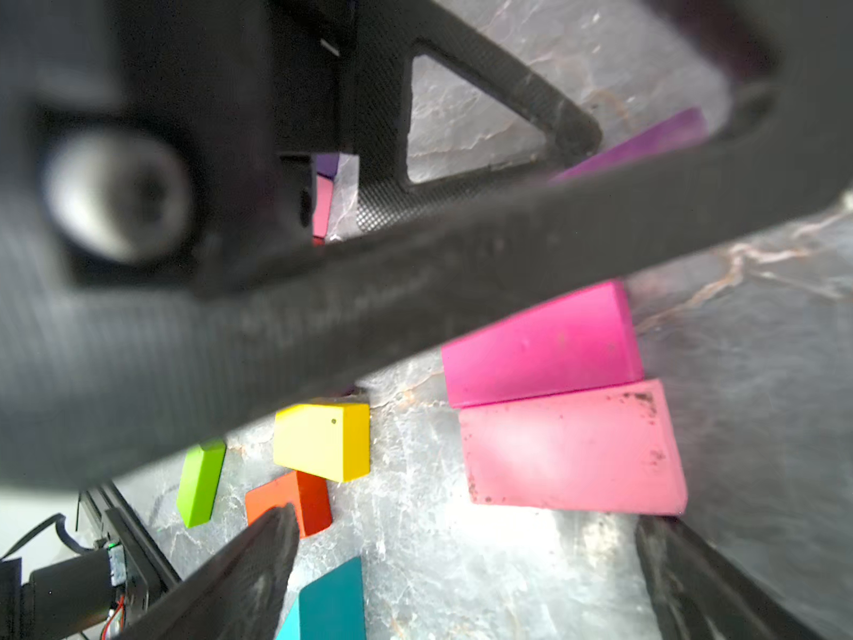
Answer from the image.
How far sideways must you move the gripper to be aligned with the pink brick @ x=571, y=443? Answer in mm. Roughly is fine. 27 millimeters right
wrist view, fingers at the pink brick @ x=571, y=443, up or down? up
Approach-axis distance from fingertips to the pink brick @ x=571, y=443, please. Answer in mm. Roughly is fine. 9 millimeters
